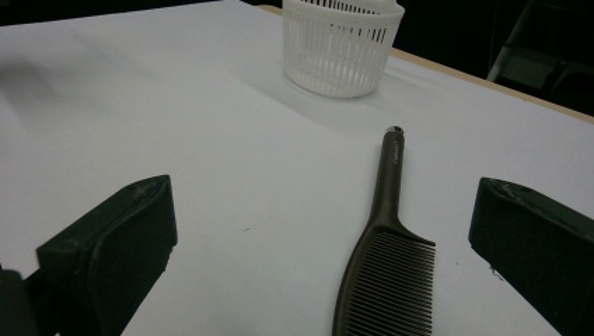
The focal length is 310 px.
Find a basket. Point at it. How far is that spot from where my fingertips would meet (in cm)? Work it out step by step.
Where the fingertips would meet: at (320, 190), depth ≈ 11.2 cm
Basket: at (339, 42), depth ≈ 30.7 cm
Forward = object depth − fingertip depth = 30.7 − 11.2 = 19.5 cm
Right of the fingertips ≈ 3.6 cm
Down from the fingertips ≈ -13.6 cm
Straight-line distance = √(forward² + right² + down²) = √(19.5² + 3.6² + (-13.6)²) = 24.0 cm
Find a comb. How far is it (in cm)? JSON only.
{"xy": [381, 245], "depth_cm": 19.0}
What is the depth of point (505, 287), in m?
0.19
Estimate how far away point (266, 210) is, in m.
0.22
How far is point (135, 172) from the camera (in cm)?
23.9
